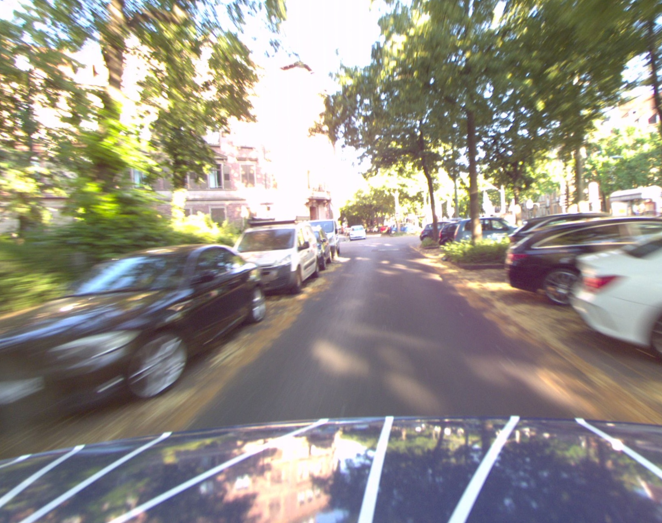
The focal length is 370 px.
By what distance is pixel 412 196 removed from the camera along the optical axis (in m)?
56.8

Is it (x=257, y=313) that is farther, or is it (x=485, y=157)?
(x=485, y=157)

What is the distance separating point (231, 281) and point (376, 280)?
18.9 feet

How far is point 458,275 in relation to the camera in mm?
10459

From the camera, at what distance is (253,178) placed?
36107 millimetres

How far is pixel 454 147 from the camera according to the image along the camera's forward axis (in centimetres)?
2074

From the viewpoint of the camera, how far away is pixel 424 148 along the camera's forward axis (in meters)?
21.3

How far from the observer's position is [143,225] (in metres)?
10.4

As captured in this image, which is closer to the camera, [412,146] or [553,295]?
[553,295]

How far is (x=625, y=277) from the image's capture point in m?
3.38

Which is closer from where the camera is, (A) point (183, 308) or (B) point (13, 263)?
(A) point (183, 308)

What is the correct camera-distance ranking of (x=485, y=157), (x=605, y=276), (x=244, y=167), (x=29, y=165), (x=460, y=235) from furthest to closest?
1. (x=244, y=167)
2. (x=485, y=157)
3. (x=29, y=165)
4. (x=460, y=235)
5. (x=605, y=276)

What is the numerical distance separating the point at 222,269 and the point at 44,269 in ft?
12.2

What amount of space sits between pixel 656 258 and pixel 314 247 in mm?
9260

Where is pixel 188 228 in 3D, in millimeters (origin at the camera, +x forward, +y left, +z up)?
(13104, 4562, 1129)

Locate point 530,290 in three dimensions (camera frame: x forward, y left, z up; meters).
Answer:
(6.02, -3.46, -0.51)

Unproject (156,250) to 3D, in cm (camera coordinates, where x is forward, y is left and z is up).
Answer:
(915, 385, 30)

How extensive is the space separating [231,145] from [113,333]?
3413 cm

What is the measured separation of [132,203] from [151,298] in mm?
5540

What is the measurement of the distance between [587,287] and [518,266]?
238cm

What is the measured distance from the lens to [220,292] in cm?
537

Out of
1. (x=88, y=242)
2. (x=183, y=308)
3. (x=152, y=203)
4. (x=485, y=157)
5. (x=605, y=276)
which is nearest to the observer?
(x=605, y=276)

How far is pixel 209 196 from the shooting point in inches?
1371
